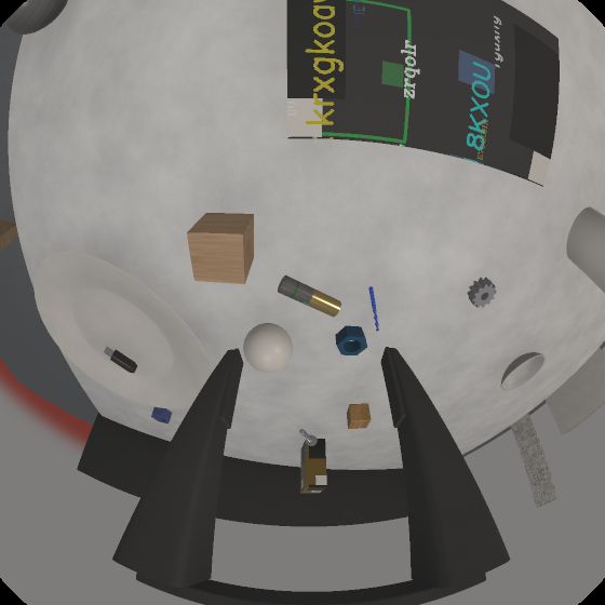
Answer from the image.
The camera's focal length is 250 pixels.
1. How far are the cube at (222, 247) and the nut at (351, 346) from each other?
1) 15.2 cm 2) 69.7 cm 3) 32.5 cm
1
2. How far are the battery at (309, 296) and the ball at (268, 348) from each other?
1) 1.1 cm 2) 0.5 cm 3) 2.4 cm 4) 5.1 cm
4
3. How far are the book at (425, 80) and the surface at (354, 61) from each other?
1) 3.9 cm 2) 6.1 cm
1
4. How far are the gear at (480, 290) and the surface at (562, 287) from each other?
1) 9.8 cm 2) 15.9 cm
2
